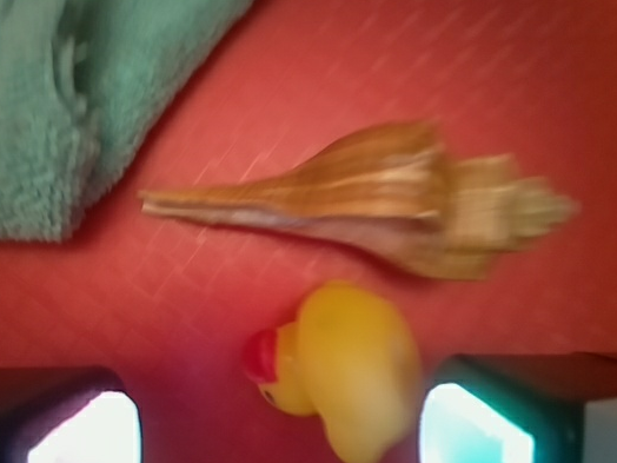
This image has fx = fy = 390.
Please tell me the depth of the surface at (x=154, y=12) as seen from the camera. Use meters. It's roughly 0.079 meters from the lens.
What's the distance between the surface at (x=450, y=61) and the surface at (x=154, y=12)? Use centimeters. 6.8 centimeters or so.
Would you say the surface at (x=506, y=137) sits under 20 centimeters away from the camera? Yes.
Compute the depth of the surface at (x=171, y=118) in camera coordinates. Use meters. I'd say 0.087 meters.
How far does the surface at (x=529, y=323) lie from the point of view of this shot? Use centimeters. The surface at (x=529, y=323) sits about 9.5 centimeters away.
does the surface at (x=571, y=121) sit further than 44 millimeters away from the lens Yes.
